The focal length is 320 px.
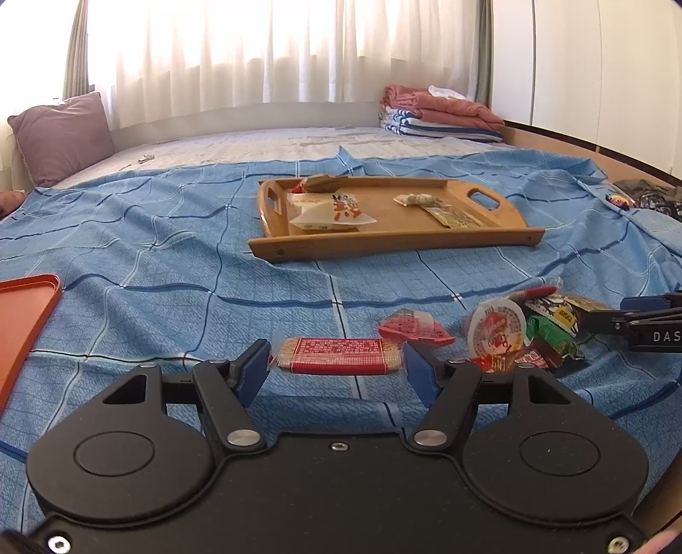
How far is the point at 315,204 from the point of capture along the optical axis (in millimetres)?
355

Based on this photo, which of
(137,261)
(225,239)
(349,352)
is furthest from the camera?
(225,239)

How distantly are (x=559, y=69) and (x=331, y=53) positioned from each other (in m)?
1.123

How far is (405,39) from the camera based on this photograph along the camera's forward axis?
56.48 inches

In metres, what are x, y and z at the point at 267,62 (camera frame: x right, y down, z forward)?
(-0.369, -1.052, 1.349)

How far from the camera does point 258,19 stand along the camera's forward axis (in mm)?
1209

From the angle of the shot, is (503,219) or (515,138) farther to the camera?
(515,138)

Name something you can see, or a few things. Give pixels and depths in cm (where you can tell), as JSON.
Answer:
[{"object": "pink pack", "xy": [411, 327], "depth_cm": 19.5}, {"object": "orange tray", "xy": [25, 315]}, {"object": "jelly cup", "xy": [497, 330], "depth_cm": 19.7}, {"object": "red cracker pack", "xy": [339, 361], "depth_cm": 13.9}, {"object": "wooden tray", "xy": [426, 244], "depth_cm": 34.1}]

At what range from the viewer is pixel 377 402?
169 millimetres

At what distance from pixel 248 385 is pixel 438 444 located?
67 mm

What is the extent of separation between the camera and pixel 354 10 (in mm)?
1276

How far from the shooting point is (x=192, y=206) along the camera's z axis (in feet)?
1.497

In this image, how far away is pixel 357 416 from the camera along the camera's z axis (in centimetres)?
15.6

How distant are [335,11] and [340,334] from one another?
1710 mm

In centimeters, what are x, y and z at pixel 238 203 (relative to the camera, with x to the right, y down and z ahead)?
(-15.6, -10.3, 47.1)

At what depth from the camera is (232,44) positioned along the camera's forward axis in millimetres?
1261

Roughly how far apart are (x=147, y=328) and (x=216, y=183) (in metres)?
0.424

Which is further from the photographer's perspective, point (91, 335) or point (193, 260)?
point (193, 260)
